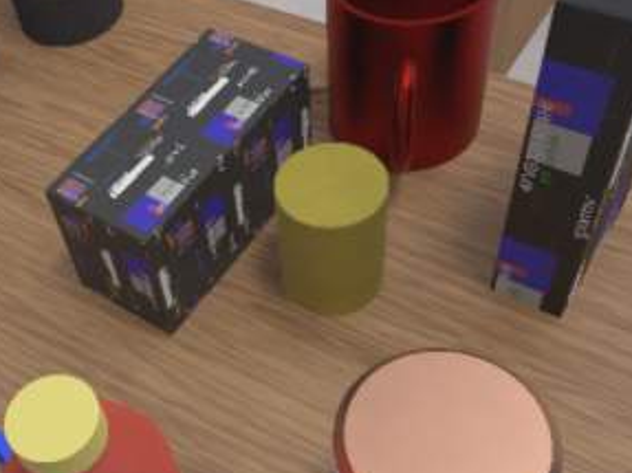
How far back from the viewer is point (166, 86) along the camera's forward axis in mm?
465

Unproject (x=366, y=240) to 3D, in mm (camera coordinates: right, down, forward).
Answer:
(23, 2, 429)

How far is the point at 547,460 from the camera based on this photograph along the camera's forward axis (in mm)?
302

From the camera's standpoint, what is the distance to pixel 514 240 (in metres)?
0.44

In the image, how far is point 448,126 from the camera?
0.51 meters

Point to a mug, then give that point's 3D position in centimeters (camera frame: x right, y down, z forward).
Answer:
(437, 51), at (5.7, -9.0, 46.3)

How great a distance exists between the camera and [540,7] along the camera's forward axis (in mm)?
1830

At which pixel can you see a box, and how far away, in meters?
(606,82), 0.354 meters

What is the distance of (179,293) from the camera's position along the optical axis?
45.0 cm

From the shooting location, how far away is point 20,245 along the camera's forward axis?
505 mm

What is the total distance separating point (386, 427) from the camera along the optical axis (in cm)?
30.9
